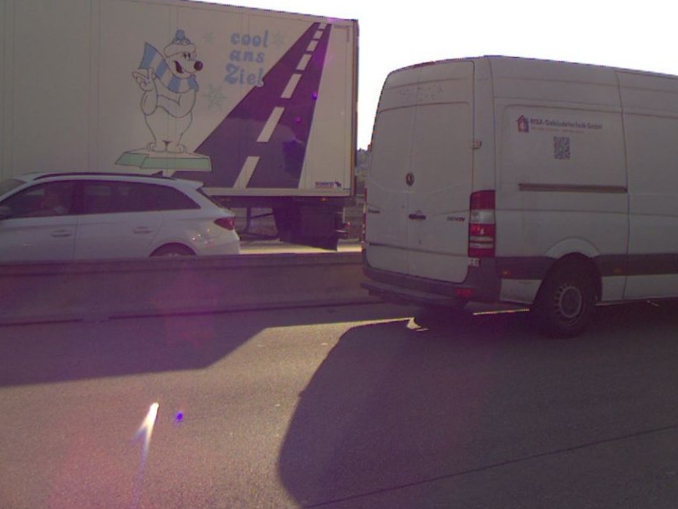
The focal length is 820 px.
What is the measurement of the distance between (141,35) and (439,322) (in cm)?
643

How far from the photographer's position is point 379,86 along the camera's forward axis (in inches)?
297

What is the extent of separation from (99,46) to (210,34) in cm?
179

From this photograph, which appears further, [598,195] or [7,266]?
[598,195]

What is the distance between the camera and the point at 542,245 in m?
7.87

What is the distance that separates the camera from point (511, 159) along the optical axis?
25.1ft

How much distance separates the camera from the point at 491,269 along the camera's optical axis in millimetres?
7527

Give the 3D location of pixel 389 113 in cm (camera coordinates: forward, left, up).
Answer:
(745, -45, 123)

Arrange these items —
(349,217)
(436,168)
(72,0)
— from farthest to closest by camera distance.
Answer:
1. (72,0)
2. (349,217)
3. (436,168)

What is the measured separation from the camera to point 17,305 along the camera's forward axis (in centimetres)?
763

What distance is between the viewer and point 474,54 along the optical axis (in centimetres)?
749

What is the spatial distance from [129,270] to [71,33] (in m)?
4.68

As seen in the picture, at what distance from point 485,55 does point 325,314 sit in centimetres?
291

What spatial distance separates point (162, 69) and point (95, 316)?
5.18 meters

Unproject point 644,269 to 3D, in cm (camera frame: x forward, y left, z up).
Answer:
(863, -306, -12)

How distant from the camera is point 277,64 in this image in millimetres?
13057

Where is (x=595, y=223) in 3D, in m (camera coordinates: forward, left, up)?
(8.22, -2.47, 0.30)

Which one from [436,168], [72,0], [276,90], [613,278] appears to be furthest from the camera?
[276,90]

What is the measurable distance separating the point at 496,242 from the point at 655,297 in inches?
152

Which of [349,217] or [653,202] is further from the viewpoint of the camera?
[653,202]

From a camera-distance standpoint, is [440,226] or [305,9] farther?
[305,9]

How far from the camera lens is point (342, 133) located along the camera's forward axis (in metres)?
8.01

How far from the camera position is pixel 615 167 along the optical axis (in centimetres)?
839
